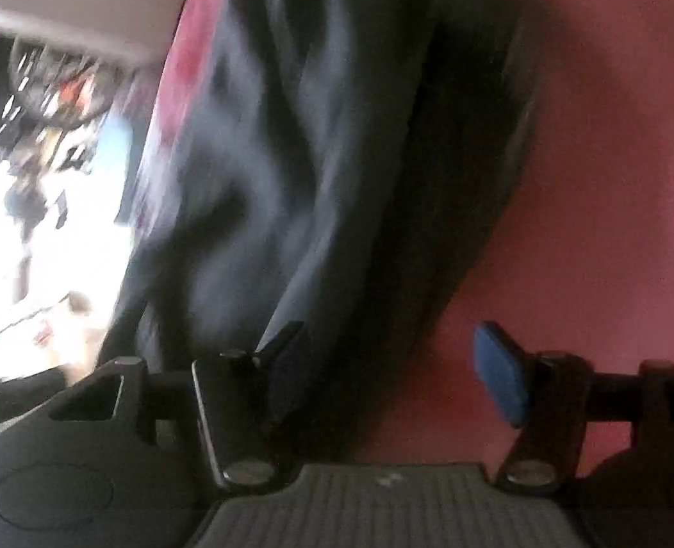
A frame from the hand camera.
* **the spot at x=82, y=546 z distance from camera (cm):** 4.7
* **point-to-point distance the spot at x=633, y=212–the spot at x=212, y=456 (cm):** 20.0
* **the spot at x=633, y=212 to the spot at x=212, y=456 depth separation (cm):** 12.0
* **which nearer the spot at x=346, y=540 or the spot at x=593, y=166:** spot at x=346, y=540
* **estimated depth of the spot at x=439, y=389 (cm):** 23.8
